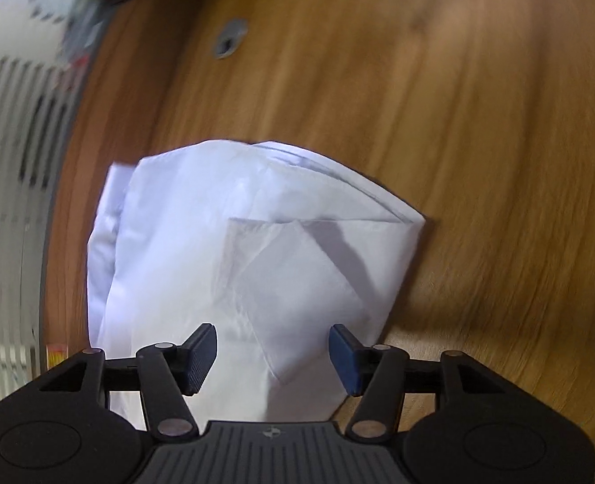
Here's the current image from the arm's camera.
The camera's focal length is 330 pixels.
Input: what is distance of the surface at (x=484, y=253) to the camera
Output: 15.2 centimeters
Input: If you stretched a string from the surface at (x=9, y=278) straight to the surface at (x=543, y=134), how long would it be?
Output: 64.1 centimeters
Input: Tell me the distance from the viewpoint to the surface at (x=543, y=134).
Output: 13.3 centimeters
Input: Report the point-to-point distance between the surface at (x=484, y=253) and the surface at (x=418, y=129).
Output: 8.2 centimeters
